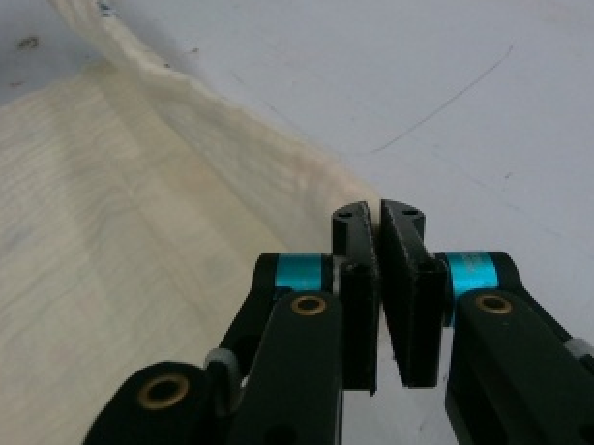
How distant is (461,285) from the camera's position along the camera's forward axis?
0.076 m

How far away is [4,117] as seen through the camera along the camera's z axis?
0.983ft

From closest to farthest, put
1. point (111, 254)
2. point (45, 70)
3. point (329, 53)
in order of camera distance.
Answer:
point (111, 254) → point (329, 53) → point (45, 70)

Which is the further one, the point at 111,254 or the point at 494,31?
the point at 494,31

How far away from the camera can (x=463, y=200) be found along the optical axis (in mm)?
187

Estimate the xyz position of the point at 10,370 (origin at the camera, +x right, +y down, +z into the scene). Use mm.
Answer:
(-121, 63, 187)

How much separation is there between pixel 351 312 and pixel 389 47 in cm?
22.8

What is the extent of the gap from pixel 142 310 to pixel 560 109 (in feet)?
0.740

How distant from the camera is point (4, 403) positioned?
17.9 cm

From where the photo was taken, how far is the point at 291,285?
0.270ft

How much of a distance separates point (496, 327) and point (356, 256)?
0.030 meters

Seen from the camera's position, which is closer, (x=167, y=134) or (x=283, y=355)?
(x=283, y=355)

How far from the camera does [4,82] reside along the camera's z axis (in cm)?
32.7

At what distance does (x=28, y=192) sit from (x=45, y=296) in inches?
3.06

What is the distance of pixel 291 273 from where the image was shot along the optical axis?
84mm

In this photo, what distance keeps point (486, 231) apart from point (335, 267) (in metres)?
0.117

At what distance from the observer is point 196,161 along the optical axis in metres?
0.237

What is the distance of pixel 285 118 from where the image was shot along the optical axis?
0.794 feet

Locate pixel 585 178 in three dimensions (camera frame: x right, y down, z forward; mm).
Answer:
(131, -20, 180)

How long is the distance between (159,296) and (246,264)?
0.041 metres

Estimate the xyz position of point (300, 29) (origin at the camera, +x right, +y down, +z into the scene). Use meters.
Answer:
(0.003, -0.133, 0.291)

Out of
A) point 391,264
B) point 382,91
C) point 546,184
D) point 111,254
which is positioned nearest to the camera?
point 391,264
